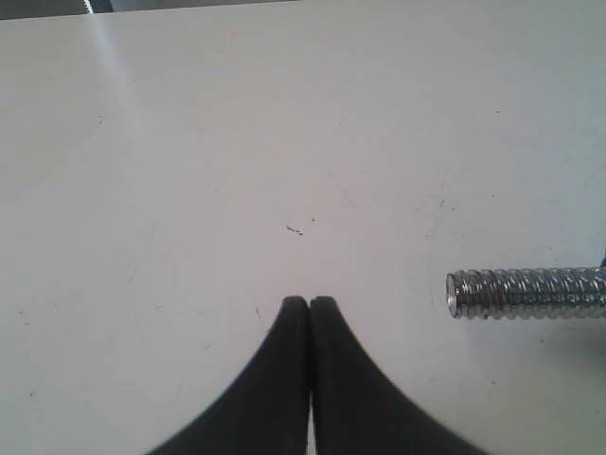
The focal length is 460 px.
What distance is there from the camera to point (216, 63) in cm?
53.2

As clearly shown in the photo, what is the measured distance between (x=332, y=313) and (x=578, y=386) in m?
0.174

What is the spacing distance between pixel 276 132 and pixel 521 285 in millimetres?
265

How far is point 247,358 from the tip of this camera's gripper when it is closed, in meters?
0.129

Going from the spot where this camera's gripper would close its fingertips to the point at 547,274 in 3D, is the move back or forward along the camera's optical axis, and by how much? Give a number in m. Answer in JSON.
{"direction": "forward", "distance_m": 0.072}

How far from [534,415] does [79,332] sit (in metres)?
0.231

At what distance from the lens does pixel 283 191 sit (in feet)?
1.124

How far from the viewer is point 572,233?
0.950 ft

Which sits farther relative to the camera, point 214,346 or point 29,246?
point 29,246

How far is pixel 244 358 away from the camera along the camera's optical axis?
23.7 centimetres

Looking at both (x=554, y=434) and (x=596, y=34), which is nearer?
(x=554, y=434)

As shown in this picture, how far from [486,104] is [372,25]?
8.98 inches

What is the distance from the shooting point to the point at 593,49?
487 mm

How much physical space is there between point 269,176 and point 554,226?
0.197 m

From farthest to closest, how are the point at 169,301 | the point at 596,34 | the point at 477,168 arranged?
the point at 596,34, the point at 477,168, the point at 169,301

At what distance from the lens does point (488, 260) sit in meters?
0.277

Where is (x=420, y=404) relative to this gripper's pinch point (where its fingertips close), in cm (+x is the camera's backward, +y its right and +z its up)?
(-9.4, 5.3, -5.8)

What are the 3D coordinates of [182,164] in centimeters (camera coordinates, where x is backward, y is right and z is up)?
(-37.8, -9.6, 3.4)

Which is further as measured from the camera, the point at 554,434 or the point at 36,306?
the point at 36,306

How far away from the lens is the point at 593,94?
42.1 cm

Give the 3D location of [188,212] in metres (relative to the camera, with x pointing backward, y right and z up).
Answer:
(-0.331, -0.080, -0.005)

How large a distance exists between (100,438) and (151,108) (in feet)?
1.059

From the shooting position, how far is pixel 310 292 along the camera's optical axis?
267mm

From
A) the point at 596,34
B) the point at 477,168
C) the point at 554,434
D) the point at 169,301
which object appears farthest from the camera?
the point at 596,34

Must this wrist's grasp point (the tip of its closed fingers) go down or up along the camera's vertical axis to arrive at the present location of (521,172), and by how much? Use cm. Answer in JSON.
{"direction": "up", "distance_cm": 5.6}

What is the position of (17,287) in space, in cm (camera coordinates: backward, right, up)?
(-28.6, -17.2, -4.9)

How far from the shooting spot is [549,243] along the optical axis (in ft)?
0.936
